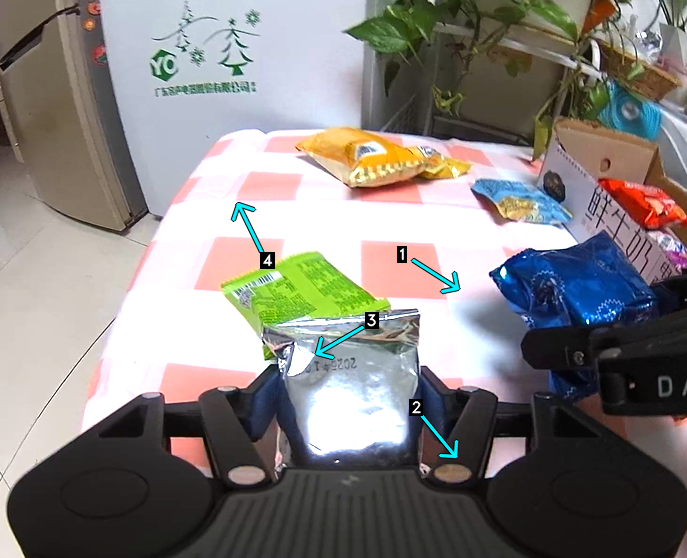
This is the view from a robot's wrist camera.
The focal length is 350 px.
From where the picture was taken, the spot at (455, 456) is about 0.06m away.
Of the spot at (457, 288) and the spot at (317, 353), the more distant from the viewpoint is the spot at (457, 288).
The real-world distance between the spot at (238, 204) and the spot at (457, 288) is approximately 0.19m.
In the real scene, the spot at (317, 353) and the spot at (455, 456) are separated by 0.08m, point to point.
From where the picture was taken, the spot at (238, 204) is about 0.29m away.
